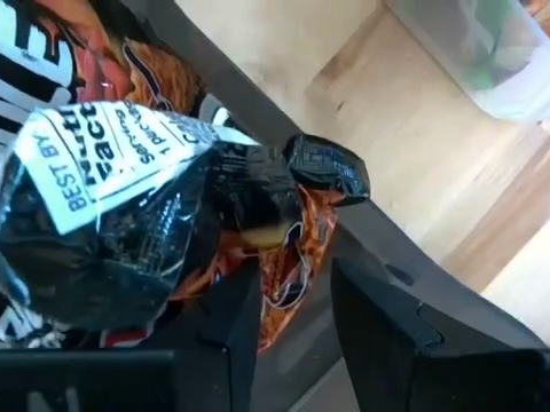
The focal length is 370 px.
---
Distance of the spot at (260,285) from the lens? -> around 90mm
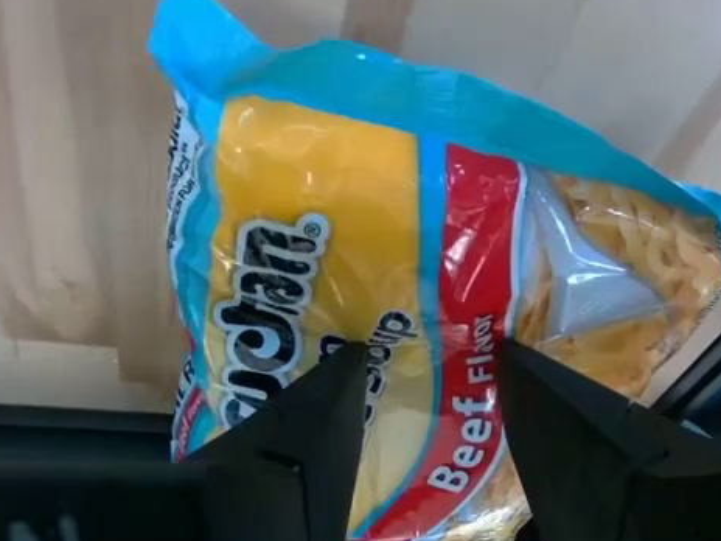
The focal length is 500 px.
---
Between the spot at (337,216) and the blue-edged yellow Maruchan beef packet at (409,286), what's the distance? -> around 18mm
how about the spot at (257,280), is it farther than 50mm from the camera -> yep
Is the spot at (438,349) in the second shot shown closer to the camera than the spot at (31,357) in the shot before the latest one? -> nope
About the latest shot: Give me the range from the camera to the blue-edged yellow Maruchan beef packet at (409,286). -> around 89mm
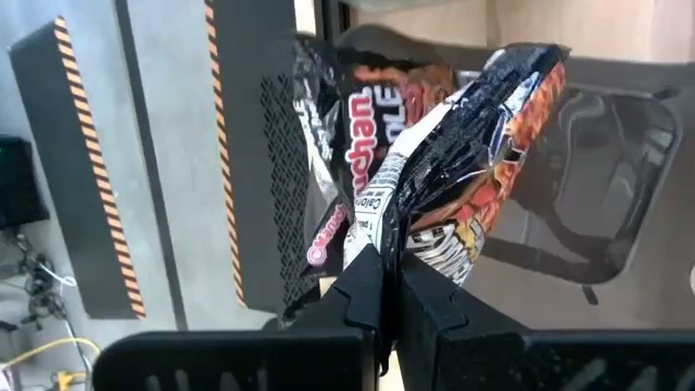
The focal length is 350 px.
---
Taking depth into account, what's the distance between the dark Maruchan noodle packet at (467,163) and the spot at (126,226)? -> around 1922mm
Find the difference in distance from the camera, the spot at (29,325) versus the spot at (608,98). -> around 1841mm
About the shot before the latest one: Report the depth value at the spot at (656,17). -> around 82mm
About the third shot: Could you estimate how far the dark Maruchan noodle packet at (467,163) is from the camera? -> around 111mm
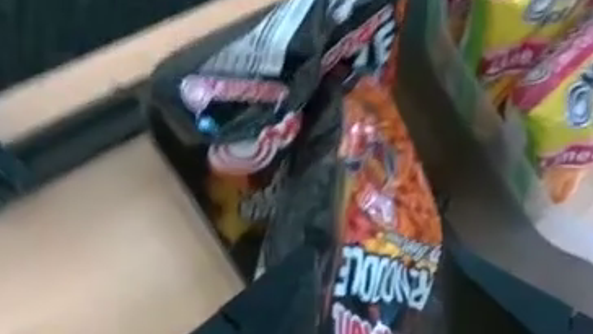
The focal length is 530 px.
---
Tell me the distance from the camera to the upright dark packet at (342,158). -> around 183mm
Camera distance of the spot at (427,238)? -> around 231mm
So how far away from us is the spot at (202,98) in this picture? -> around 172mm
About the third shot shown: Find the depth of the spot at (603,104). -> around 204mm
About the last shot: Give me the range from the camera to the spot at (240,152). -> around 186mm
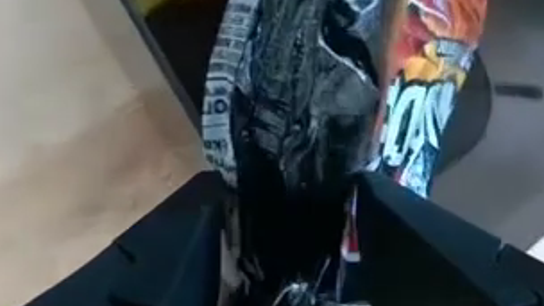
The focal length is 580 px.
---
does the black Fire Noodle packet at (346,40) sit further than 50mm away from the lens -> yep
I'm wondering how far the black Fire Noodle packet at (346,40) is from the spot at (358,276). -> around 43mm
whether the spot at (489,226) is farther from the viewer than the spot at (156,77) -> yep
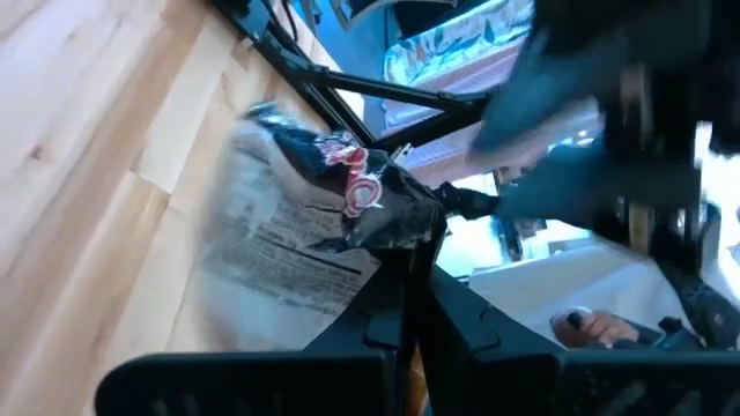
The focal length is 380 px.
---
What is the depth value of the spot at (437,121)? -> around 721mm
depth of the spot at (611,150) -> around 167mm
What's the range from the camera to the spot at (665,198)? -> around 161mm
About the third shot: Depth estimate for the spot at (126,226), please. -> around 1672mm
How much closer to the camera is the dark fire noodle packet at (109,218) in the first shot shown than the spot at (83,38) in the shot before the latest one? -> 99mm
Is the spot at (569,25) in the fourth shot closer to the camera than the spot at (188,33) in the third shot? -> yep
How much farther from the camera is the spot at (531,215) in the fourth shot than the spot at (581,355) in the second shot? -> 167mm
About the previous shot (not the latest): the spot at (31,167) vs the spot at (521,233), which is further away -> the spot at (521,233)
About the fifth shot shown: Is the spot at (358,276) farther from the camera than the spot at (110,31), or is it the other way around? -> the spot at (110,31)
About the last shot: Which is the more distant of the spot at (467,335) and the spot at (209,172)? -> the spot at (209,172)
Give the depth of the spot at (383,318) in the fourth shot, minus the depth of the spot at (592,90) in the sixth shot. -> 55mm
